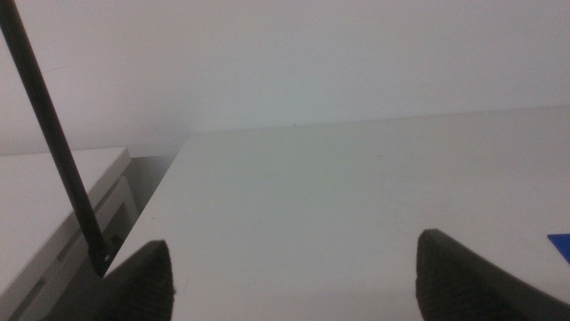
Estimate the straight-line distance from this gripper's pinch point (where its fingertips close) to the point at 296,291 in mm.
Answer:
233

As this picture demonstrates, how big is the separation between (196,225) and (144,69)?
30.2 cm

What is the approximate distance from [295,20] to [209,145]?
233 mm

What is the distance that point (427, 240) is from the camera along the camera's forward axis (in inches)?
4.34

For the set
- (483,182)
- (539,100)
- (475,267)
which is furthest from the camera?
(539,100)

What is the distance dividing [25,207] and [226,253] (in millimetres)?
290

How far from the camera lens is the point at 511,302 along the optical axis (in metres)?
0.08

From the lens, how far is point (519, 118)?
623 millimetres

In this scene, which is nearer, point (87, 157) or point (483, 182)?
point (483, 182)

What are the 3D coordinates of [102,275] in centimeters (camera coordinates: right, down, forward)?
(-21.5, 13.6, 47.9)

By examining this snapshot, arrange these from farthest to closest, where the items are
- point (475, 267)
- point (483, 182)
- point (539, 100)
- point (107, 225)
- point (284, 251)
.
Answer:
point (539, 100) > point (107, 225) > point (483, 182) > point (284, 251) > point (475, 267)

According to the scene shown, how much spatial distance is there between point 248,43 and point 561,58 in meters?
0.46

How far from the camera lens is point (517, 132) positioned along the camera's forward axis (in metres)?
0.58

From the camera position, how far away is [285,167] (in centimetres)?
54.9

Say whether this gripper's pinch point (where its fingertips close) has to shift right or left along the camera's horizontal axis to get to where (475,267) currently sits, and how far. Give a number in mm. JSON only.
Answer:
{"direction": "right", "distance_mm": 39}

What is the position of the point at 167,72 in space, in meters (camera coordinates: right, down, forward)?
(-0.180, -0.136, 0.623)

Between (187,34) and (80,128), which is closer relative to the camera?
(187,34)

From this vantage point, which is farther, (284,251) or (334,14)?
(334,14)

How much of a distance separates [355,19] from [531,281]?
402 mm

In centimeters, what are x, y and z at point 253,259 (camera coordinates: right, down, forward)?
(-3.0, 9.3, 38.2)

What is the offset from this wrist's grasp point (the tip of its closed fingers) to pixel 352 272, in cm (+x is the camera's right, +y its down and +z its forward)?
(5.5, 6.6, 23.4)

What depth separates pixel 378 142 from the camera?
0.60 m

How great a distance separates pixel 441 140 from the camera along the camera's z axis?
57.8cm

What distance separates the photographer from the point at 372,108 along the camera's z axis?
637 mm

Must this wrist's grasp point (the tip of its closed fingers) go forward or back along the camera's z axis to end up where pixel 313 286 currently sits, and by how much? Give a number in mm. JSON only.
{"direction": "forward", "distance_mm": 223}

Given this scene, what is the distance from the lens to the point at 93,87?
2.096 feet

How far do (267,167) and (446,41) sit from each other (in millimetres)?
317
